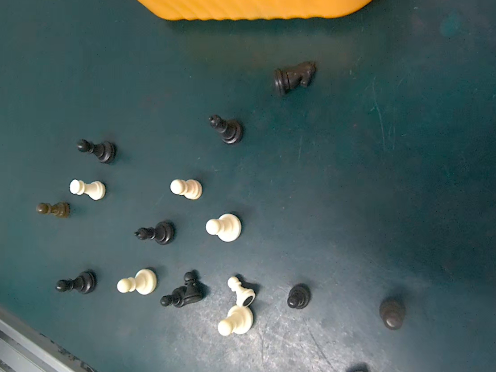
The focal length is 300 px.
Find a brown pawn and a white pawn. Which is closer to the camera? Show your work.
Brown pawn: at (58, 209), depth ≈ 31.9 cm
White pawn: at (144, 282), depth ≈ 27.3 cm
Depths: 27.3 < 31.9
Closer to the camera: white pawn
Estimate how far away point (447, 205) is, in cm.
19.8
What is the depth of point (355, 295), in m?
0.22
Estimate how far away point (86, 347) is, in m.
0.31
